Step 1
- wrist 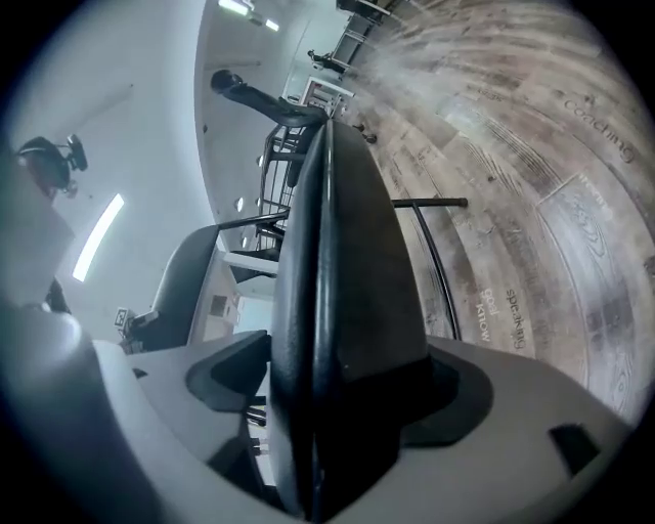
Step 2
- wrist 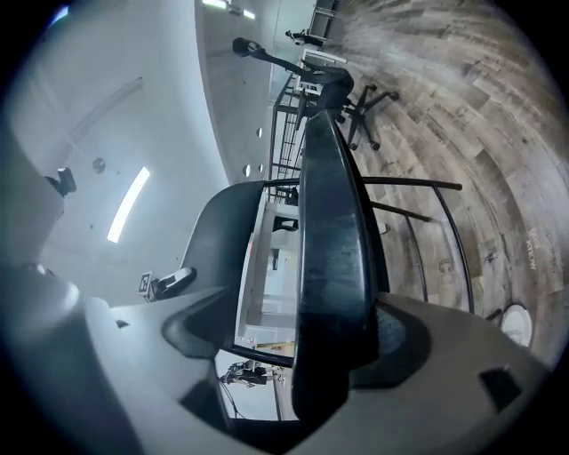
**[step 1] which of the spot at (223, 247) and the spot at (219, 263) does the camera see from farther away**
the spot at (223, 247)

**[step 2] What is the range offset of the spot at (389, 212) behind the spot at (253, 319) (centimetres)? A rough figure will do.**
roughly 28 cm

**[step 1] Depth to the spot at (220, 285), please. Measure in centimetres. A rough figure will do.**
roughly 72 cm

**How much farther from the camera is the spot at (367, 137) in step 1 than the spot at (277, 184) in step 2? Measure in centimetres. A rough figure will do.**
51 cm

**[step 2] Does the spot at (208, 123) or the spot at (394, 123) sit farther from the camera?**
the spot at (208, 123)

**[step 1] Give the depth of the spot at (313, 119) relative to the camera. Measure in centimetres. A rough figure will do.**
roughly 78 cm

